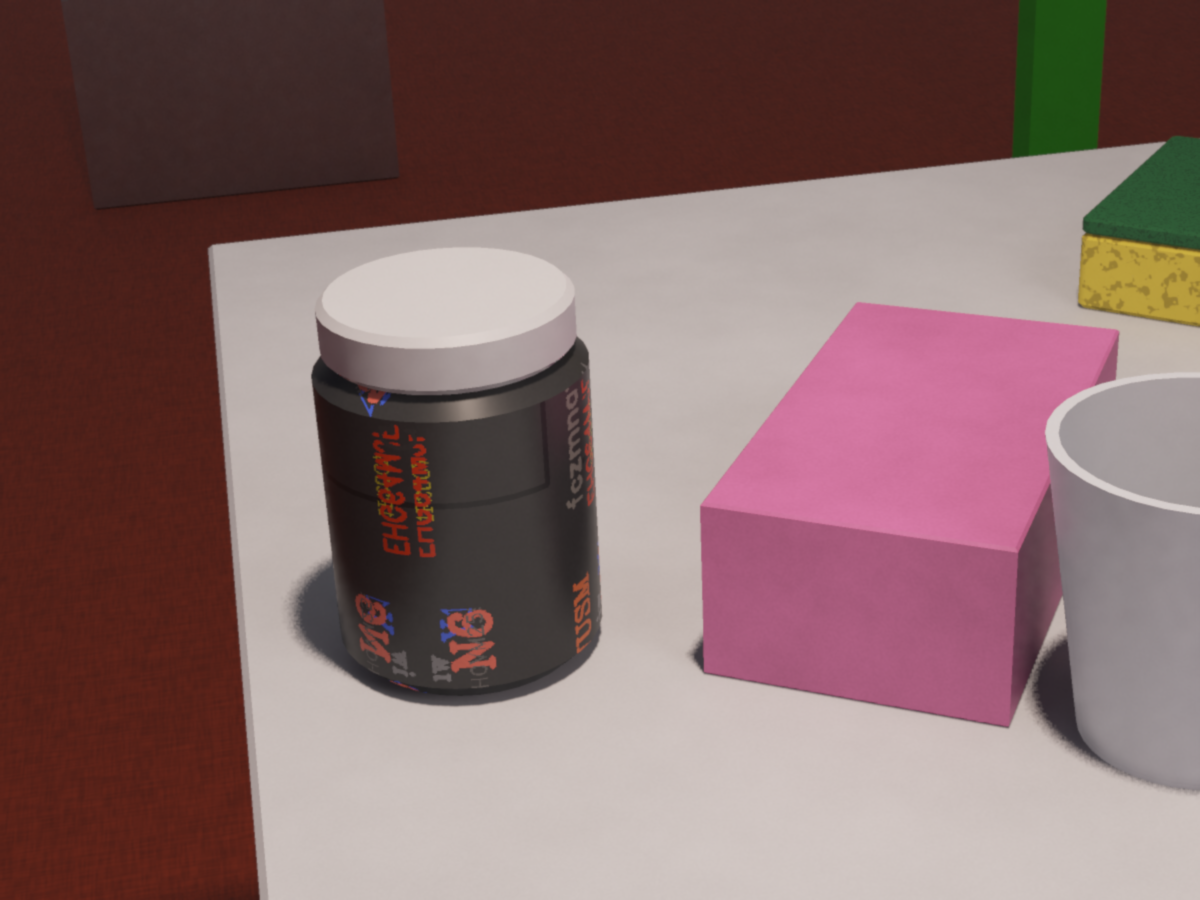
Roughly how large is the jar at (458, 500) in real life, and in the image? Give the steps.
Physical size: about 11.6 cm
Edges: (442, 248), (471, 694)
Size in pixels = sqrt((471 - 442)^2 + (694 - 248)^2) = 447 px
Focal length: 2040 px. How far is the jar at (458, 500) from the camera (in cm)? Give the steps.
Distance from the camera = focal length * physical size / size in pixels = 2040 * 11.6 / 447 = 52.9 cm
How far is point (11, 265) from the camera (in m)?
2.70
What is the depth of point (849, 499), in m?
0.51
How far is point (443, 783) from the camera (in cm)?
49.2
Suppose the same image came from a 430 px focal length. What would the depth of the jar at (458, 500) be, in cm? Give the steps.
Distance from the camera = focal length * physical size / size in pixels = 430 * 11.6 / 447 = 11.2 cm
